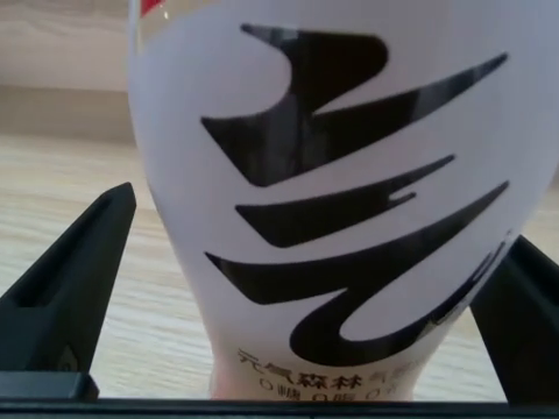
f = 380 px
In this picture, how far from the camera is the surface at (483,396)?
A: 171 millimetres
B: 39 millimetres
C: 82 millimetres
A
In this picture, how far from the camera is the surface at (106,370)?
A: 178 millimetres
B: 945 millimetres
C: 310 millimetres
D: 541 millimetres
A
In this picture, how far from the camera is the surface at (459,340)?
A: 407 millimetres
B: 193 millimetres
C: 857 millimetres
B
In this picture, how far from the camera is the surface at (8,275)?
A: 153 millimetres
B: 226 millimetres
B
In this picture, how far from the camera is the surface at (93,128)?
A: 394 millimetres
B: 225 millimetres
A
